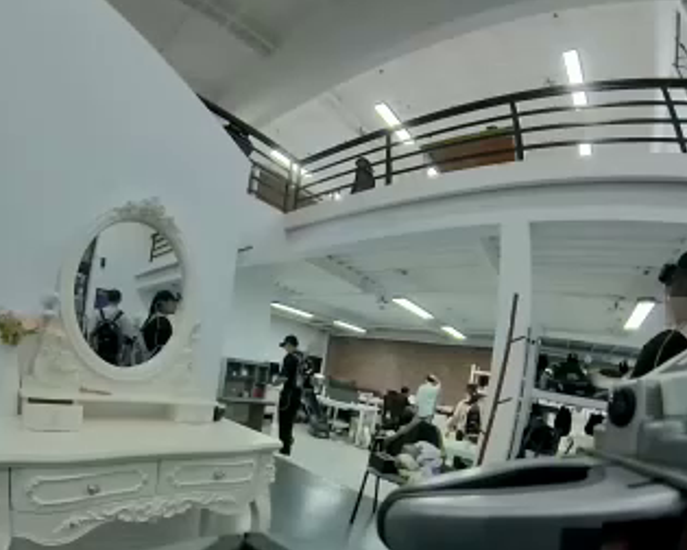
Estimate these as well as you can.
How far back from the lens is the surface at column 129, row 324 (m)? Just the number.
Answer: 1.06
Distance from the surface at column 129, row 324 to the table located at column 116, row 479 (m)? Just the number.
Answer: 0.65
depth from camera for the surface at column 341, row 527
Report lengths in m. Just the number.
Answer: 2.05
